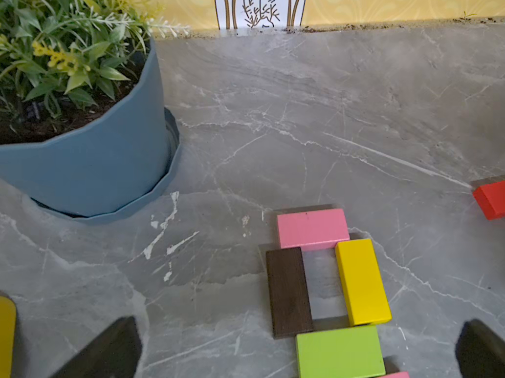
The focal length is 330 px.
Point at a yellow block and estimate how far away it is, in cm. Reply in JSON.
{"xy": [362, 285], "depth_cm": 25.8}
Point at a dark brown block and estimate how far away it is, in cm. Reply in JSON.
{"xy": [291, 312], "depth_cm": 24.4}
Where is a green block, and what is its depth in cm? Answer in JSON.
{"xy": [340, 354], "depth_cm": 23.1}
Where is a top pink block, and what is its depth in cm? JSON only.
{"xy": [313, 230], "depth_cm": 28.1}
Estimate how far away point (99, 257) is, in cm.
26.8
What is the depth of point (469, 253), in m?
0.295
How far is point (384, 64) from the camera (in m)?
0.435
